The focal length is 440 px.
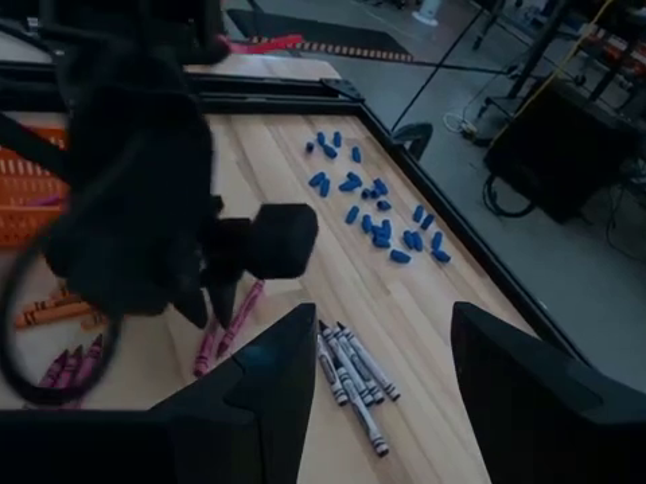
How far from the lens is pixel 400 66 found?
329.9 cm

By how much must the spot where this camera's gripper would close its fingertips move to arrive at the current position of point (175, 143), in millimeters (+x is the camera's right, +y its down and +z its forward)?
(-77, -60, 78)

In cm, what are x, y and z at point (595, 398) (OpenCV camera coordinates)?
(3.8, 2.2, 5.9)

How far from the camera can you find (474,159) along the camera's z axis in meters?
2.572

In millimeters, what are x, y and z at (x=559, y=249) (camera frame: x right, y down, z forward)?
(1192, 37, 2157)

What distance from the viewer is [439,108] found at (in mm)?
2936

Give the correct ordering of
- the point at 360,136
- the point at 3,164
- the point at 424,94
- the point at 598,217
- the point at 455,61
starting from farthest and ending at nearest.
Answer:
the point at 455,61
the point at 424,94
the point at 598,217
the point at 360,136
the point at 3,164

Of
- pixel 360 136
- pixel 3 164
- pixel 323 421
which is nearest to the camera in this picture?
pixel 323 421

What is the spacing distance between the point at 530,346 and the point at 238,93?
0.643 meters

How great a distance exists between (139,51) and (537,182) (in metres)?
2.476

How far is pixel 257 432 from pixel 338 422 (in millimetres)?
326

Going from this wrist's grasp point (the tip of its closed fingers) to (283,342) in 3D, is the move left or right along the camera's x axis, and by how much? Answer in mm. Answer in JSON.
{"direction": "left", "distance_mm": 23}

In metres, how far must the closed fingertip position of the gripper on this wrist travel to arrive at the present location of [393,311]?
0.363

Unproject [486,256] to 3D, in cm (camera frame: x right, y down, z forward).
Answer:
(21.1, 1.8, 55.6)

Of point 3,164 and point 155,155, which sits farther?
point 3,164

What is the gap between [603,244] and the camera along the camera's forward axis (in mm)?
2329

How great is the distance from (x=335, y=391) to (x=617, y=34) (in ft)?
9.750

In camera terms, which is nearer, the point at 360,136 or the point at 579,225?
the point at 360,136

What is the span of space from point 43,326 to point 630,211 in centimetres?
324.4

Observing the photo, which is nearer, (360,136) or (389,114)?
(360,136)

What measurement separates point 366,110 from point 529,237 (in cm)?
173.7

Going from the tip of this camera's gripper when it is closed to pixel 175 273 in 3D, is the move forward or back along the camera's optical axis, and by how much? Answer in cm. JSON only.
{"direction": "forward", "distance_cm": 12.7}

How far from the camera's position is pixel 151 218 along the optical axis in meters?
0.201

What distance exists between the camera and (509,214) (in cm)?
221.8

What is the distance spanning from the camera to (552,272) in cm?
200.1

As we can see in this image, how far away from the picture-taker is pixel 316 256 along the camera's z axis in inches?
19.15

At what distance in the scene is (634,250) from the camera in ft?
7.825
